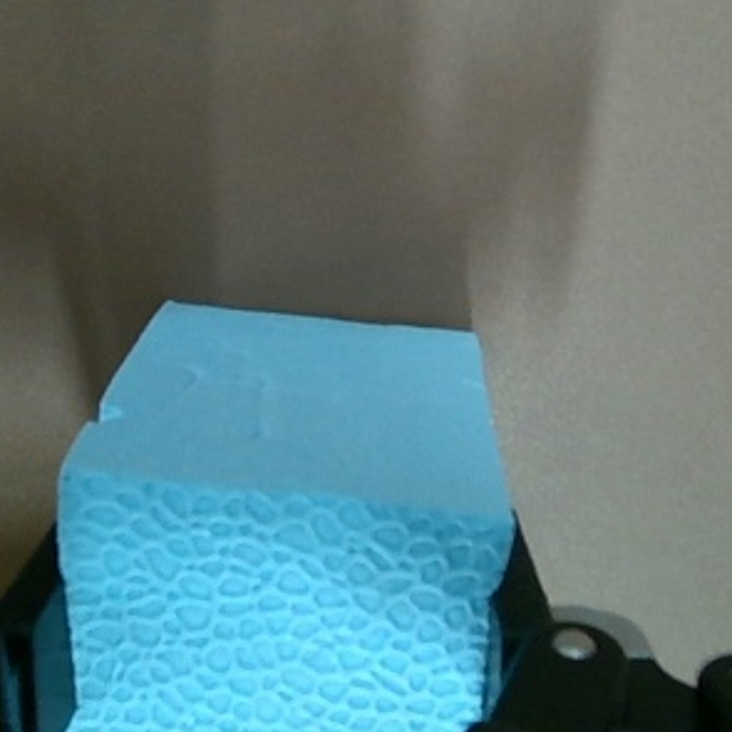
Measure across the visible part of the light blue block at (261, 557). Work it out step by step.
Real span ≈ 5.6 cm
Edge pixels: (63, 557), (507, 557)
Span in pixels = 507 - 63 = 444 px
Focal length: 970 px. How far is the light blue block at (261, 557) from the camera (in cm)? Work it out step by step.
Depth = focal length * real span / span in pixels = 970 * 5.6 / 444 = 12.2 cm
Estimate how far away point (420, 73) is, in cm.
16.7
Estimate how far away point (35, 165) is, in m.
0.17
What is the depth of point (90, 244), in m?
0.17
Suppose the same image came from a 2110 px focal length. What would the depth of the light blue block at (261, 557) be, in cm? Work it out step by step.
Depth = focal length * real span / span in pixels = 2110 * 5.6 / 444 = 26.6 cm
